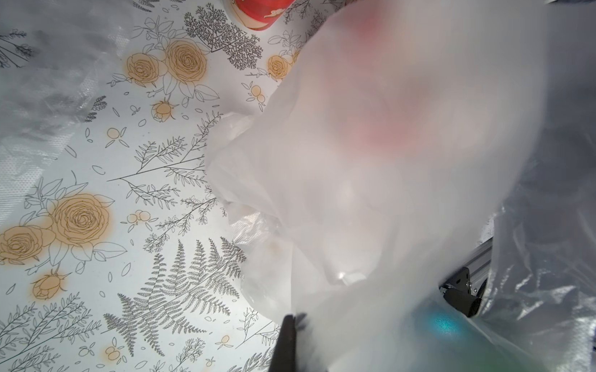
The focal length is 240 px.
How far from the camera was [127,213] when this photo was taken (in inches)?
9.03

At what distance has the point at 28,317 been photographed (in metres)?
0.196

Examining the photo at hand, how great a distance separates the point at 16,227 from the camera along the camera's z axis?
19.1 cm

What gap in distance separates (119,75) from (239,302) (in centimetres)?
25.6

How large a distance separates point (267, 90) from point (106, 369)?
0.316 meters

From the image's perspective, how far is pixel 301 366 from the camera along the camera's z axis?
6.8 centimetres

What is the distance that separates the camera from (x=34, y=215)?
0.645 feet

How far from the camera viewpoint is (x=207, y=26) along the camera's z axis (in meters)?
0.261

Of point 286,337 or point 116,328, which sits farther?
point 116,328

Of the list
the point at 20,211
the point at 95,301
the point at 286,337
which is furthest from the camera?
the point at 95,301

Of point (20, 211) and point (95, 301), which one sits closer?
point (20, 211)

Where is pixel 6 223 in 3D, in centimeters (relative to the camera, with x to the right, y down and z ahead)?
(-23.3, 2.8, 18.9)

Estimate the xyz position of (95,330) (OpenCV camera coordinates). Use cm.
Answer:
(-18.7, 12.5, 21.9)

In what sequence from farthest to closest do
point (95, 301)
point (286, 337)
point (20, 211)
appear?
point (95, 301) → point (20, 211) → point (286, 337)

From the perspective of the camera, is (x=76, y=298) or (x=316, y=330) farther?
(x=76, y=298)

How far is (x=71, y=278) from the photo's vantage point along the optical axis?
0.209 m

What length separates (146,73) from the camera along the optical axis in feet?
0.769

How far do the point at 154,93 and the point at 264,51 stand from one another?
0.135 metres

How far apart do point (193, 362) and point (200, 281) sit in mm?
84

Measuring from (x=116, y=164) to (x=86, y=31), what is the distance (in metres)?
0.111

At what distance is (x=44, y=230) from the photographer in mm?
200

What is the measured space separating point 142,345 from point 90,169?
0.168 meters

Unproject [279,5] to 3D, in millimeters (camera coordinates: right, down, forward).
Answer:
(-18, -162, 233)
